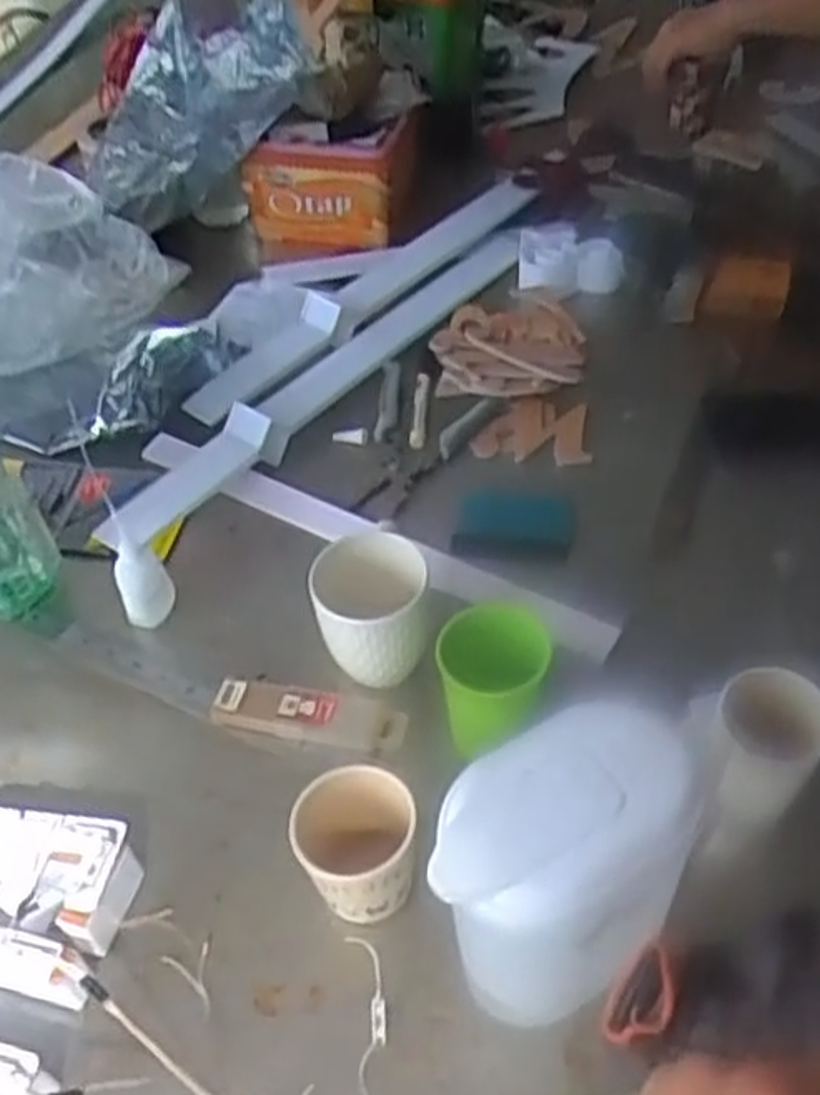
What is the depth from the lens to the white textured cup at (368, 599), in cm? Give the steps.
Edge pixels: (373, 528), (373, 688)
Actual span parallel to the image plane ≈ 11.6 cm
Span in pixels = 688 - 528 = 160 px
Focal length ≈ 1030 px
Distance from the camera = focal length × actual span / span in pixels = 1030 × 11.6 / 160 = 74.7 cm
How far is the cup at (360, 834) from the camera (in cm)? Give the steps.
Edge pixels: (353, 764), (353, 924)
Actual span parallel to the image plane ≈ 9.9 cm
Span in pixels = 924 - 764 = 160 px
Distance from the camera = focal length × actual span / span in pixels = 1030 × 9.9 / 160 = 63.7 cm
